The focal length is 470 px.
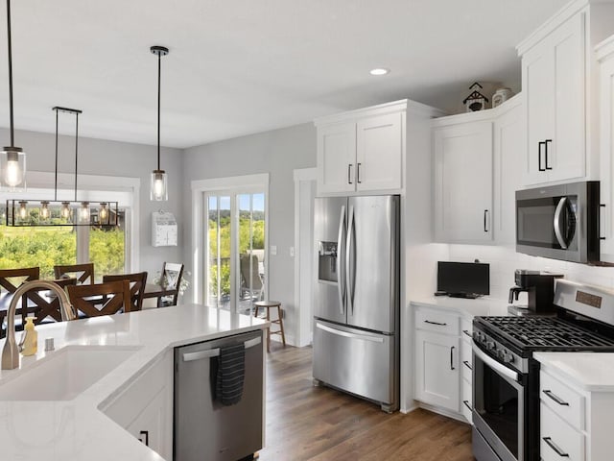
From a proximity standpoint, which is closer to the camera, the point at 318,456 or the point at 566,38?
the point at 566,38

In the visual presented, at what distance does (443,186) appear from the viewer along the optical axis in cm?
371

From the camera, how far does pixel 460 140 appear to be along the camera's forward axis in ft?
11.8

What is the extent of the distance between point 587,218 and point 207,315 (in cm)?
217

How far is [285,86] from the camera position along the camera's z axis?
3.78 metres

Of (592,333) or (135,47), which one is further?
(135,47)

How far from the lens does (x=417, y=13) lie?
247 centimetres

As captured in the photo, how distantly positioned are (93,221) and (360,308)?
406cm

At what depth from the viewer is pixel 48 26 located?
2.64 meters

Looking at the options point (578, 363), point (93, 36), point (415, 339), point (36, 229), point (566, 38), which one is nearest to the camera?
point (578, 363)

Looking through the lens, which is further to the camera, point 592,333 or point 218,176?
point 218,176

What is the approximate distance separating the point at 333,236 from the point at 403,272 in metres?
0.68

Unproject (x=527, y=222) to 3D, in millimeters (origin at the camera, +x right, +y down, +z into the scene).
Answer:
(1294, -48, 2748)

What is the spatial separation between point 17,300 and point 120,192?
15.9 ft

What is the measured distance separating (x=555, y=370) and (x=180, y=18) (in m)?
2.50

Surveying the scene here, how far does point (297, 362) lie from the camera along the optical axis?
4.77 meters

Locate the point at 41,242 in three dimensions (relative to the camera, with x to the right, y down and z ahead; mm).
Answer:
(-3268, 148, 5762)

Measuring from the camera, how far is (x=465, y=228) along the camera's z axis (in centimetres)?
359

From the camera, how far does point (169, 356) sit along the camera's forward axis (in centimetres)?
229

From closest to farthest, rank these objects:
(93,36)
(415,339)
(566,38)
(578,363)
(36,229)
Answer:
(578,363) → (566,38) → (93,36) → (415,339) → (36,229)

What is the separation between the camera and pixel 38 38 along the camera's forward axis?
2.82 m

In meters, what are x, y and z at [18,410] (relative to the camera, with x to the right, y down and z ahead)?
(-0.85, 0.53, 1.37)

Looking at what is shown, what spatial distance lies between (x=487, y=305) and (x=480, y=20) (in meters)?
1.92
